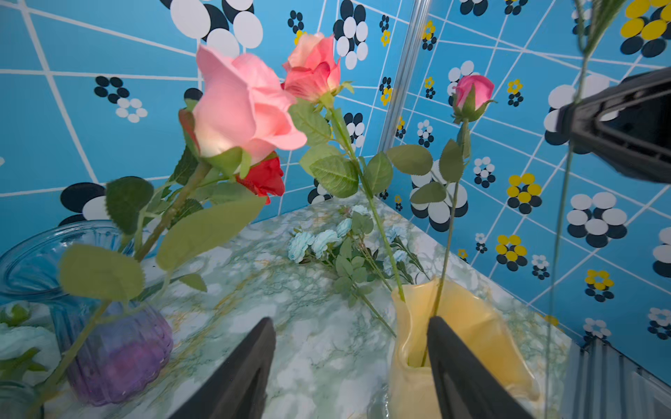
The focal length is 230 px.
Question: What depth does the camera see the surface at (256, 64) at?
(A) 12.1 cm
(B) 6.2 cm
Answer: (A) 12.1 cm

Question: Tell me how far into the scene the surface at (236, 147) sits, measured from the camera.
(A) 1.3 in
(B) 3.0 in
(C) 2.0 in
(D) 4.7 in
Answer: (D) 4.7 in

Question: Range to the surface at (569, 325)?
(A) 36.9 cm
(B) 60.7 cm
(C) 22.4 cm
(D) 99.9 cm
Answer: (B) 60.7 cm

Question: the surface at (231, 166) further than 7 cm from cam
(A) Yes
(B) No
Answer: (A) Yes

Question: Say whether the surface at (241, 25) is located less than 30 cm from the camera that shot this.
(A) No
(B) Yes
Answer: (A) No

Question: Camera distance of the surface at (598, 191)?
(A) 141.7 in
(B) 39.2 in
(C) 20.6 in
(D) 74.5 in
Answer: (C) 20.6 in

